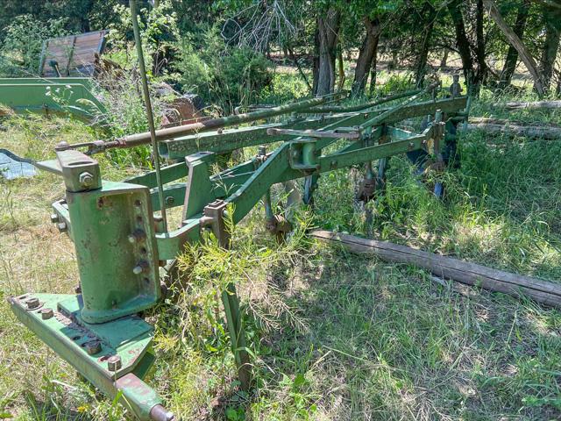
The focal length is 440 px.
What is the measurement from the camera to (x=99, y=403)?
2008mm

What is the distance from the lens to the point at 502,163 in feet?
16.3

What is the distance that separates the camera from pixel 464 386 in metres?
2.38

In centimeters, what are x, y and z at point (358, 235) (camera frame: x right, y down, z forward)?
(69, 22, 387)

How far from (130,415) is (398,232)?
267 cm

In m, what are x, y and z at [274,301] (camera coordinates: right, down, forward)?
(-0.04, 0.56, 2.70)

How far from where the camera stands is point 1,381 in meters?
2.37

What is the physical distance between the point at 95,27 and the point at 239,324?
808 inches

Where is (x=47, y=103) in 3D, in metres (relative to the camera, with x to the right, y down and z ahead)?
(-3.22, -1.47, 6.05)

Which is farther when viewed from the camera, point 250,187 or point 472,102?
point 472,102

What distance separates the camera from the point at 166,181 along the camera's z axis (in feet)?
9.29

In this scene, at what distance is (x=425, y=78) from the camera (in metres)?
9.98

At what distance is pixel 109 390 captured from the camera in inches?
65.6

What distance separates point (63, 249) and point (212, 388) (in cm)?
225

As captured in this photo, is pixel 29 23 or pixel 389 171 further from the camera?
pixel 29 23

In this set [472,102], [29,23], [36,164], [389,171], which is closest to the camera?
[36,164]

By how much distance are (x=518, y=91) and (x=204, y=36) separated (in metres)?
6.08

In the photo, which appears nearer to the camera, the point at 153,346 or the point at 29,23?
the point at 153,346

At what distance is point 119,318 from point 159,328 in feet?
1.43

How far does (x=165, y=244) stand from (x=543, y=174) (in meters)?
4.54

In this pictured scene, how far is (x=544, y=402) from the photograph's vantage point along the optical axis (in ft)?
7.11

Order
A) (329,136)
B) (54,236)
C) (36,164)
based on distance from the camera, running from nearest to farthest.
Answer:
(36,164) → (329,136) → (54,236)

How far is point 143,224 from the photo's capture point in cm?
193
